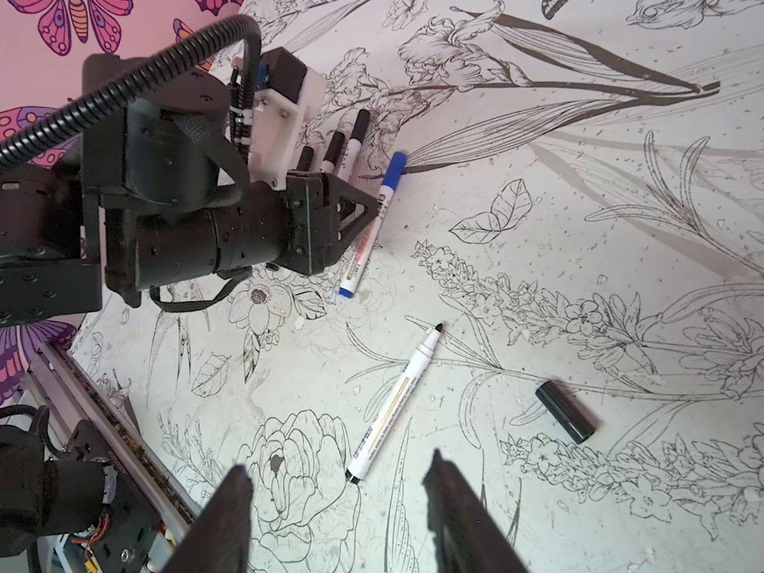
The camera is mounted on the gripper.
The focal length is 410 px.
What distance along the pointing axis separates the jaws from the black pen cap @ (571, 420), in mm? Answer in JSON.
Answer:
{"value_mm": 111}
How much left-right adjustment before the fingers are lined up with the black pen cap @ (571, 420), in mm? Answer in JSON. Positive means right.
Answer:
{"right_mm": 139}
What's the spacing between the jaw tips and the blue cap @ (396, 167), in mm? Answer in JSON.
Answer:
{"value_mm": 318}
